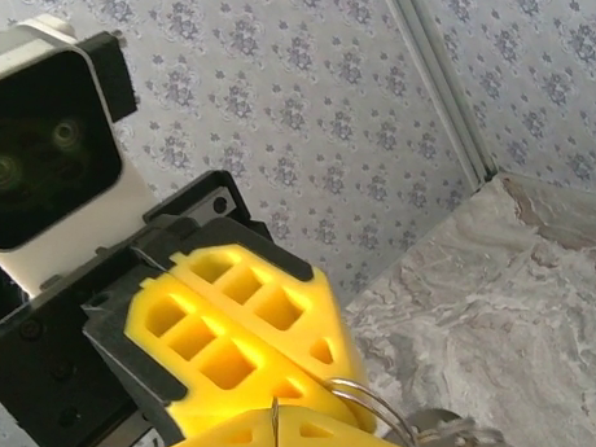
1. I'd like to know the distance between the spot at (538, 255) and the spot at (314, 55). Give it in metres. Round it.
approximately 0.43 metres
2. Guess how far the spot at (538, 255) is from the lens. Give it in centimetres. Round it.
approximately 70 centimetres
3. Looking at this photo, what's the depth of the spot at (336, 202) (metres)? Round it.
approximately 0.84 metres
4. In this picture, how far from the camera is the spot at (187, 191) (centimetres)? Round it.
approximately 18 centimetres
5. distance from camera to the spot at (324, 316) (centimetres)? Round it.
approximately 12 centimetres
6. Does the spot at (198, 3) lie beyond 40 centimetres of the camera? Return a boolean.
true
